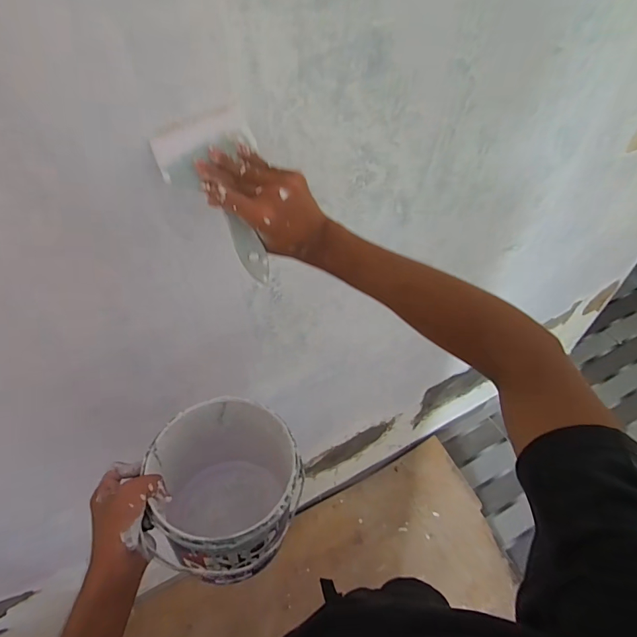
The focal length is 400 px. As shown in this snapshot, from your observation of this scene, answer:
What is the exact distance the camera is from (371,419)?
4.323ft

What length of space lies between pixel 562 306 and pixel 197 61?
4.790ft

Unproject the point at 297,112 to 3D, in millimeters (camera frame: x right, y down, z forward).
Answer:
(-24, -241, 470)

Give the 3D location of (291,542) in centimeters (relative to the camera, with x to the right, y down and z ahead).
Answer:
(-10.2, 85.5, 153.2)

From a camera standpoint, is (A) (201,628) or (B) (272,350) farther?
(A) (201,628)

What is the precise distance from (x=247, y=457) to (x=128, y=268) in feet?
1.15

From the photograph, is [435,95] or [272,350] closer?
[435,95]

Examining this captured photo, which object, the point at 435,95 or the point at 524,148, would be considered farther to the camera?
the point at 524,148

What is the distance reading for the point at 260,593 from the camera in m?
1.45

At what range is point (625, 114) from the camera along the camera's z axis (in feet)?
2.64

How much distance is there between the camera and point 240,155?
0.42 metres

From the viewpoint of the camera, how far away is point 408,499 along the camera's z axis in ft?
5.43

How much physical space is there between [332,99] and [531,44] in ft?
1.02

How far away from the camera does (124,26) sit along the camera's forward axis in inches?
13.79

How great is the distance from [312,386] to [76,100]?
0.70m

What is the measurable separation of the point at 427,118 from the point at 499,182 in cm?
27.9

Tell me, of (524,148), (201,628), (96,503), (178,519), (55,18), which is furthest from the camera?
(201,628)

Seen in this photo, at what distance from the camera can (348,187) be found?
22.89 inches

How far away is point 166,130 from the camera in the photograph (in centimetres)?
41.2

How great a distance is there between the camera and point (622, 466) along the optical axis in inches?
10.91

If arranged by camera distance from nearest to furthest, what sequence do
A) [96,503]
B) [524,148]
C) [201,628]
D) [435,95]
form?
[96,503], [435,95], [524,148], [201,628]

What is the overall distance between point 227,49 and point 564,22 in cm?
48.5

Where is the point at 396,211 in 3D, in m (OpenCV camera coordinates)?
(0.129, -0.177, 0.664)
